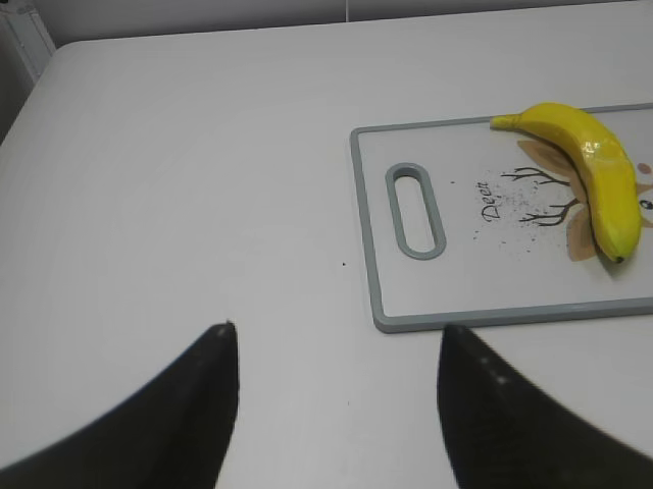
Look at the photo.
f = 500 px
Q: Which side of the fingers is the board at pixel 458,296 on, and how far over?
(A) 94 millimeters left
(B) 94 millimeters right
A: (B) 94 millimeters right
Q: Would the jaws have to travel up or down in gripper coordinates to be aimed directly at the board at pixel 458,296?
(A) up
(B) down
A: (B) down
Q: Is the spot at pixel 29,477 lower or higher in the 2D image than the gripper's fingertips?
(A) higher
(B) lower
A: (B) lower
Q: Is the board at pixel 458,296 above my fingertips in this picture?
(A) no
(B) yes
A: (B) yes
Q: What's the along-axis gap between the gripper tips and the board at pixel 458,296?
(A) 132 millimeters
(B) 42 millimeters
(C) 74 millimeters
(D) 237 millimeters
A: (D) 237 millimeters
